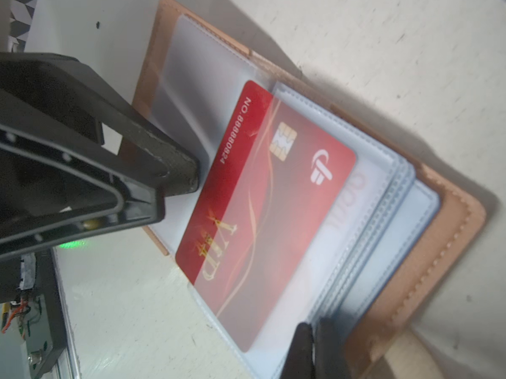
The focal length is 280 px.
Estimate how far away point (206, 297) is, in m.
0.126
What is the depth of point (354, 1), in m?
0.100
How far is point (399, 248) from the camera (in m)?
0.086
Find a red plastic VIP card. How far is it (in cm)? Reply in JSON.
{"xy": [281, 169], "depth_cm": 10.4}
